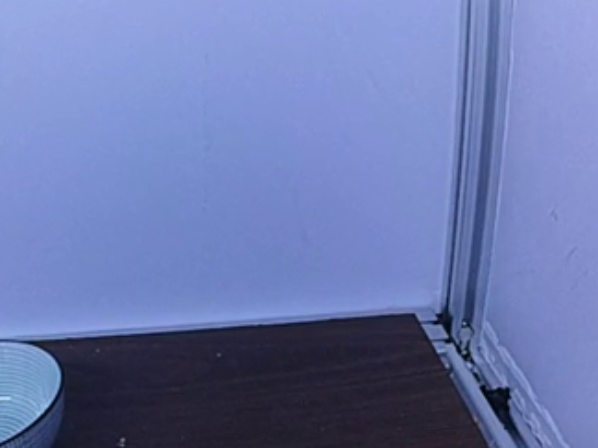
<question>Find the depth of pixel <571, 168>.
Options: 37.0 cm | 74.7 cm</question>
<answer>37.0 cm</answer>
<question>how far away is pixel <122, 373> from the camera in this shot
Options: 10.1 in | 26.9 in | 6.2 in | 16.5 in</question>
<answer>16.5 in</answer>
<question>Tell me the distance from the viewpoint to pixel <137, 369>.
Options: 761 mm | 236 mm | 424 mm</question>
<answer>424 mm</answer>
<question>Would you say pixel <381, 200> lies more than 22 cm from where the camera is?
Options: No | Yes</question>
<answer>Yes</answer>
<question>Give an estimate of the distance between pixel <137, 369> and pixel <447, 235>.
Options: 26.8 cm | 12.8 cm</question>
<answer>26.8 cm</answer>
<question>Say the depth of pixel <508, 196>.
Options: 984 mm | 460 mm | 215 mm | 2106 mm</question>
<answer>460 mm</answer>
